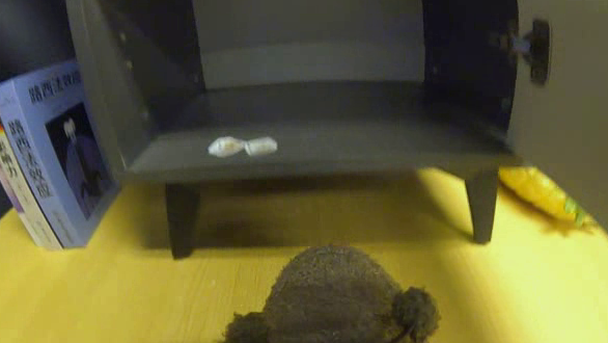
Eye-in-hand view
Does point [74, 241] appear deeper in the image than point [22, 319]? Write 1 for yes and 0 for no. 1
Which one is more in the foreground, point [72, 133] or point [104, 295]? Pretty sure it's point [104, 295].
Depth to point [363, 244], please. Round it. Roughly 35 cm from the viewpoint.
what depth is point [235, 248] at
Round it. About 35 cm from the camera.
how far point [22, 319] from point [74, 241]
Round it. Straight line: 14 cm.
In this picture, how far from the camera is point [280, 257]? Round it. Roughly 33 cm from the viewpoint.
how far point [363, 244] from point [280, 257]
Round it. That's roughly 9 cm.
